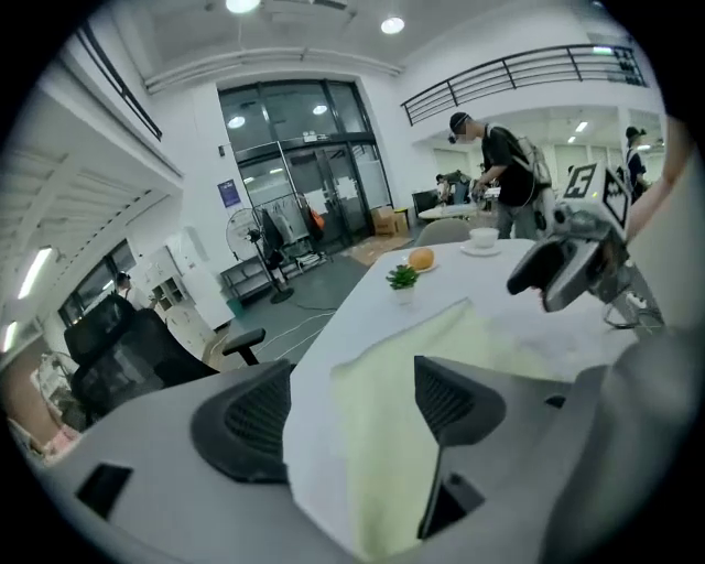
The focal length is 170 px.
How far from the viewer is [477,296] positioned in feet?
1.065

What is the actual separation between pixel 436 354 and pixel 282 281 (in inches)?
124.94

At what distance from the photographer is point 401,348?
284 millimetres

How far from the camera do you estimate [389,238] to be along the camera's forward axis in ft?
11.903

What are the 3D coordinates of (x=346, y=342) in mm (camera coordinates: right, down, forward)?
(-13, 130, 340)

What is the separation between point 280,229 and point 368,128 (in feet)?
11.758

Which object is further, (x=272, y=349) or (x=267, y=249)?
(x=267, y=249)

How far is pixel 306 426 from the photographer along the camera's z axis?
19.9cm

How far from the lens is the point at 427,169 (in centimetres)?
406.0

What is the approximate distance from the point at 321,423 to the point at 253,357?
0.635 m

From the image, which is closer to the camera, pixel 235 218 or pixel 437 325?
pixel 437 325

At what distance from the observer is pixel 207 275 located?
2.055 metres

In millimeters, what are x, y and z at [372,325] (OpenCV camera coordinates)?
(45, 99, 361)

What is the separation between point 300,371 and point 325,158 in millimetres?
4124

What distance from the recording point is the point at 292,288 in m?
2.726

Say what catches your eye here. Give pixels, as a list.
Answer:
- towel (379, 441)

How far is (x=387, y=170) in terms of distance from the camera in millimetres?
3782

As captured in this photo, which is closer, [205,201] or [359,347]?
[359,347]
